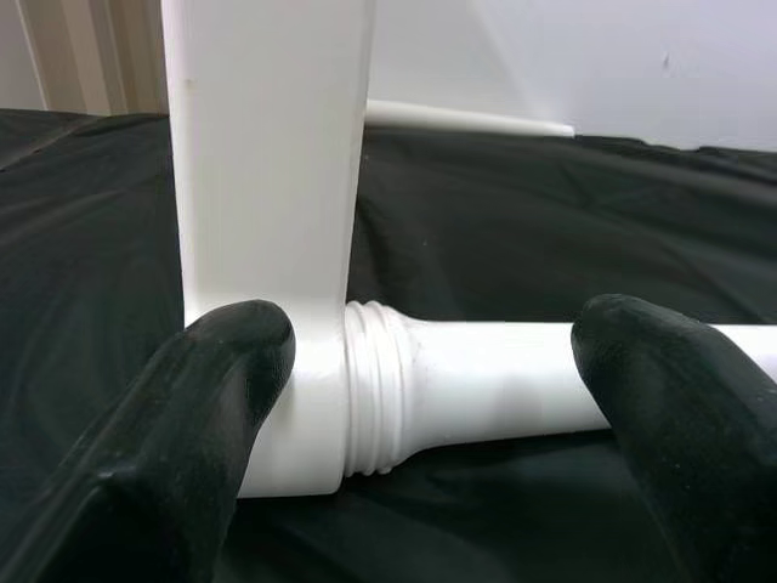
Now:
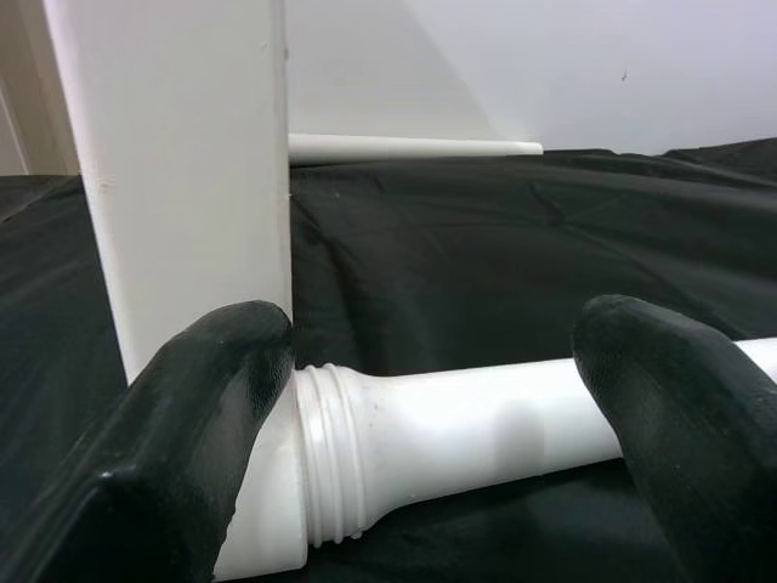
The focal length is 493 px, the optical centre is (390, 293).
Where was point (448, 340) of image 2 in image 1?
[476, 302]
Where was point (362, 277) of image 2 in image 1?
[390, 236]
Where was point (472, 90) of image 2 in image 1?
[510, 66]
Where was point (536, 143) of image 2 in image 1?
[567, 126]
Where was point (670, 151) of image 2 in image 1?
[703, 147]
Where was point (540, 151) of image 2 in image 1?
[572, 134]
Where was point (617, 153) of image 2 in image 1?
[649, 144]
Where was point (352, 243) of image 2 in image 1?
[380, 203]
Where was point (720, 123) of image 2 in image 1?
[759, 123]
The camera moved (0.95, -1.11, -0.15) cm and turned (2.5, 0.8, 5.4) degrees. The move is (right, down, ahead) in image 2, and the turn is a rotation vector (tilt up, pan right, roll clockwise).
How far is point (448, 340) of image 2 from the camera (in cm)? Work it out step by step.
Same point in image 1: (476, 302)
Lens distortion: small
Without the rotation = (476, 302) rotated by (-2.5, -0.8, -5.4) degrees = (471, 316)
Disparity in y = 316 - 340 = -24 px
Pixels from centre = 316 - 293 = 23 px
Depth = (focal length * move down - pixels from centre * move ahead) / disparity = (493 * (-1.11) - 23 * (-0.15)) / (-24) = (-547.23 - (-3.45)) / (-24) = -543.78 / (-24) = 22.7 cm
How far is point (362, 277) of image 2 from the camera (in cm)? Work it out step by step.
Same point in image 1: (390, 236)
Lens distortion: small
Without the rotation = (390, 236) rotated by (-2.5, -0.8, -5.4) degrees = (379, 258)
Disparity in y = 258 - 277 = -19 px
Pixels from centre = 258 - 293 = -35 px
Depth = (focal length * move down - pixels from centre * move ahead) / disparity = (493 * (-1.11) - (-35) * (-0.15)) / (-19) = (-547.23 - 5.25) / (-19) = -552.48 / (-19) = 29.1 cm
